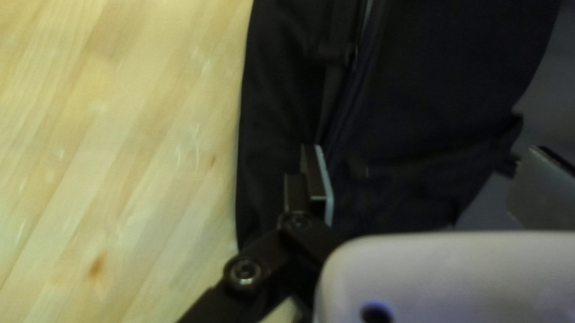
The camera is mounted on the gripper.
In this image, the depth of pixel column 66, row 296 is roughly 31.0 centimetres.
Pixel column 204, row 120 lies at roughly 31.8 centimetres from the camera.
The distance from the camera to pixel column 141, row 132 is 29.1 centimetres.
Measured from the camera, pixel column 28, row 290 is 28.9 centimetres away.
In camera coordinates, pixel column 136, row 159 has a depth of 29.7 centimetres.
